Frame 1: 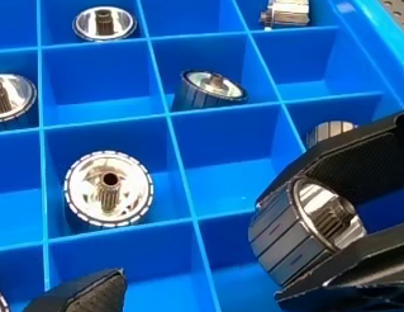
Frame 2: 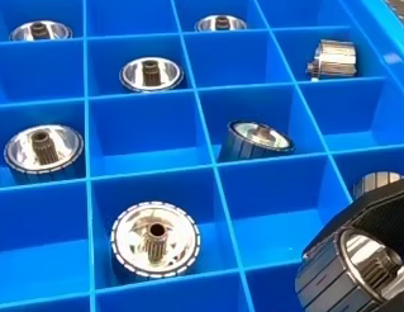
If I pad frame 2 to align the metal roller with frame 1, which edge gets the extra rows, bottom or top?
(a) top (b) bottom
(b) bottom

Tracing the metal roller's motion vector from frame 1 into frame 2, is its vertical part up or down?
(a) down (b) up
(a) down

